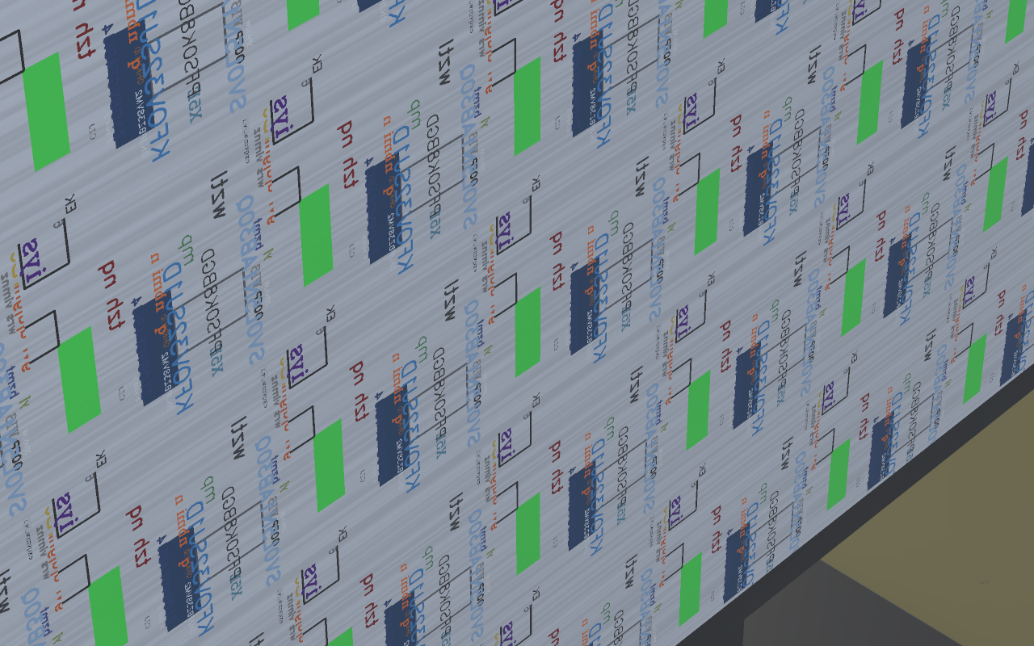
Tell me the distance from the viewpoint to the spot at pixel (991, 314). 78.1 cm.
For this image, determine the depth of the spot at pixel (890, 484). 78.2 cm.
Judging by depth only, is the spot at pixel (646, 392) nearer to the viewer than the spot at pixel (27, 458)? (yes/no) No.
